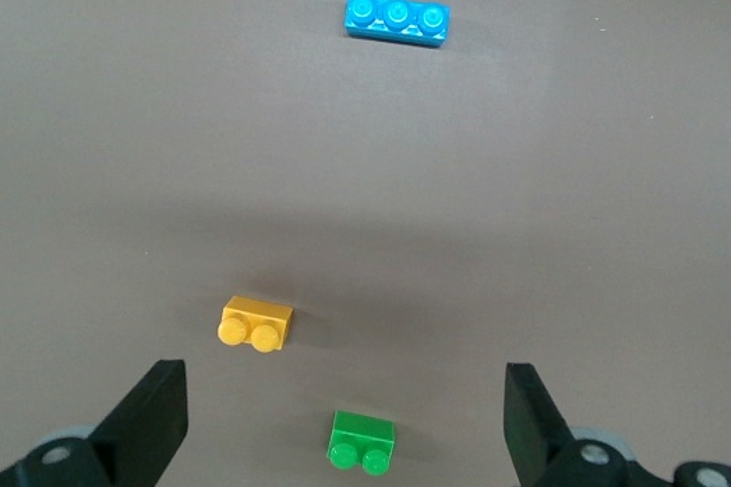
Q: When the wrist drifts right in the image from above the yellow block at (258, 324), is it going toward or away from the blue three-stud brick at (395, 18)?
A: toward
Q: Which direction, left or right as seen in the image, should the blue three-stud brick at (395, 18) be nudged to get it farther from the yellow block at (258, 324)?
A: right
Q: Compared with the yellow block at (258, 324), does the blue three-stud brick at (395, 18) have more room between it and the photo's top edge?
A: no
